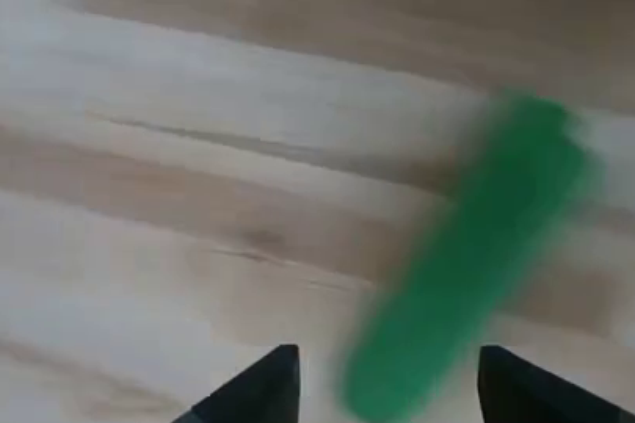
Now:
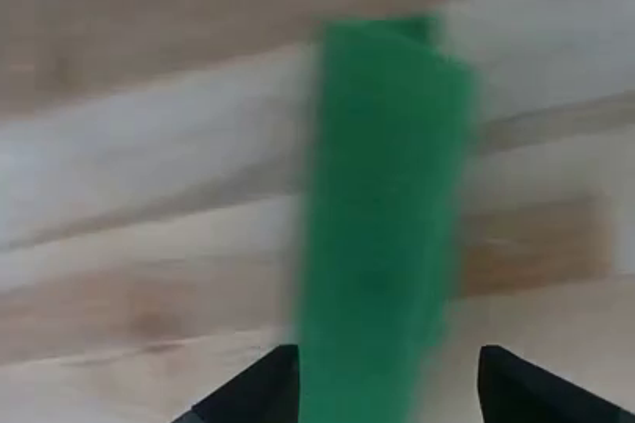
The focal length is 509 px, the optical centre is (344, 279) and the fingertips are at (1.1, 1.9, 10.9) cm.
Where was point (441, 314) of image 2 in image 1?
[486, 319]
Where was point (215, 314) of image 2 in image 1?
[317, 250]
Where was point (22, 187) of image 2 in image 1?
[203, 90]
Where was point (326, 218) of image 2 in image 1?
[455, 222]
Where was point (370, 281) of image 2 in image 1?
[463, 277]
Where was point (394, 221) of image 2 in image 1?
[498, 244]
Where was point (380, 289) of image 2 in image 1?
[467, 286]
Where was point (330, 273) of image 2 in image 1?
[441, 260]
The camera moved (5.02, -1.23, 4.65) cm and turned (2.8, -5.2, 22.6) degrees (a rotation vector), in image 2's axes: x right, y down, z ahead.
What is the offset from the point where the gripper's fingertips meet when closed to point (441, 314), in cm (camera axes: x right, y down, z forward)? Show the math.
In image 1: (486, 319)
Lens distortion: small
Corrected for the turn = (486, 319) rotated by (-2.8, 5.2, -22.6) degrees = (546, 276)
Parallax in x = 546 - 441 = 105 px
Pixels from centre = 546 - 344 = 202 px
Depth = (focal length * move right - pixels from centre * move ahead) / parallax = (509 * 5.02 - 202 * 4.65) / 105 = (2555.18 - 939.3) / 105 = 1615.88 / 105 = 15.4 cm
Right of the camera = (x - centre x) * depth / focal length = (441 - 344) * 15.4 / 509 = 2.9 cm
Down from the camera = (y - centre y) * depth / focal length = (314 - 279) * 15.4 / 509 = 1.1 cm
From the fingertips = (right, down, depth) - fingertips = (2.9, 1.1, 15.4) - (1.1, 1.9, 10.9) = (1.8, -0.8, 4.5) cm
Between the fingers? no
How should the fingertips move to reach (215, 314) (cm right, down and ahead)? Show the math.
In image 1: (317, 250)
Lens distortion: small
Corrected for the turn = (317, 250) rotated by (-2.8, 5.2, -22.6) degrees = (358, 278)
Parallax in x = 358 - 215 = 143 px
Pixels from centre = 358 - 344 = 14 px
Depth = (focal length * move right - pixels from centre * move ahead) / parallax = (509 * 5.02 - 14 * 4.65) / 143 = (2555.18 - 65.1) / 143 = 2490.08 / 143 = 17.4 cm
Right of the camera = (x - centre x) * depth / focal length = (215 - 344) * 17.4 / 509 = -4.4 cm
Down from the camera = (y - centre y) * depth / focal length = (314 - 279) * 17.4 / 509 = 1.2 cm
From the fingertips = (right, down, depth) - fingertips = (-4.4, 1.2, 17.4) - (1.1, 1.9, 10.9) = (-5.5, -0.7, 6.5) cm
Between the fingers? no
